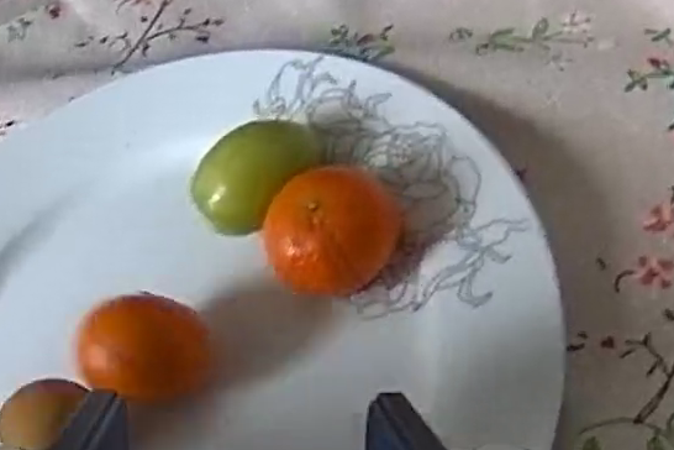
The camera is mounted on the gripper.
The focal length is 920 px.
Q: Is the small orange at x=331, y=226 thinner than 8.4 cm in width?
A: Yes
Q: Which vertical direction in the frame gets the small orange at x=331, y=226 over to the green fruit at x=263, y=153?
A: Up
